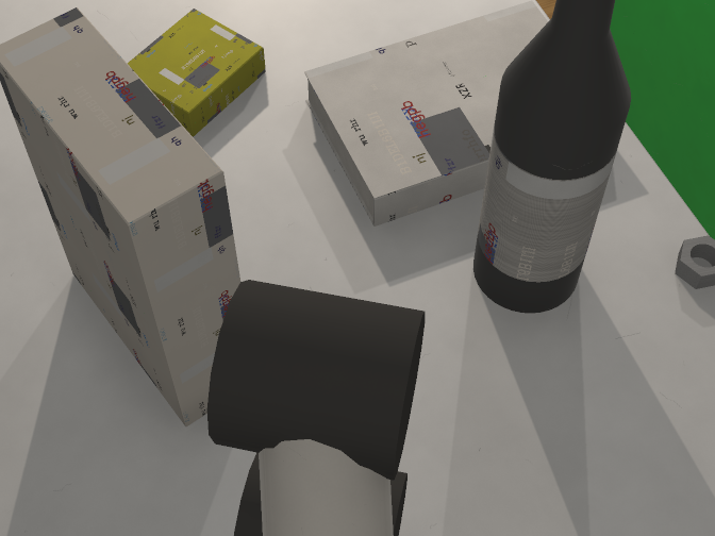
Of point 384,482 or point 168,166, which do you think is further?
point 168,166

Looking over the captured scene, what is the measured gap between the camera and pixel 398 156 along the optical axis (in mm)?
827

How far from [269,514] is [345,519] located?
3.1 cm

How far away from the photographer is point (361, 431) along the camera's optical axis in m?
0.412

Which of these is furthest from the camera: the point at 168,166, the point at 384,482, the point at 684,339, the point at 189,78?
the point at 189,78

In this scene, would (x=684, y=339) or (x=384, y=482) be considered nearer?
(x=384, y=482)

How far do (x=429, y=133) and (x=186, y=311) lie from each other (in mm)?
282

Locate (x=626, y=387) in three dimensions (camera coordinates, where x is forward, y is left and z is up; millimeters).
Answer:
(756, -181, -81)

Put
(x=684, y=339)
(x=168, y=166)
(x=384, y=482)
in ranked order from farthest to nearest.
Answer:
(x=684, y=339), (x=168, y=166), (x=384, y=482)

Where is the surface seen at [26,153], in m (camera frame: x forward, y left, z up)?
(0.873, 0.262, 0.091)

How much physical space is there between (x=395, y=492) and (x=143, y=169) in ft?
0.681

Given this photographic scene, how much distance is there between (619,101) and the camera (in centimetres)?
63.7

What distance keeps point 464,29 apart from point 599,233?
0.205m

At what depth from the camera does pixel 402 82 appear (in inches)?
34.22

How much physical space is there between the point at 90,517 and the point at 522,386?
0.297 metres

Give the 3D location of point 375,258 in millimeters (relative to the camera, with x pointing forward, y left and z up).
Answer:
(816, -13, 7)

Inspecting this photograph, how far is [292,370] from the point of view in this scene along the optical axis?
413mm

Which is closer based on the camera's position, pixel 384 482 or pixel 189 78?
pixel 384 482

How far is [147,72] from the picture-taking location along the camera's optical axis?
0.882 m

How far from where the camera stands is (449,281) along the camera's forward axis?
805 mm

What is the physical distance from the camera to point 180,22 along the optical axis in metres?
0.914

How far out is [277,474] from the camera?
0.426m

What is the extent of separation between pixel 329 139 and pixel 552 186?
0.839 ft
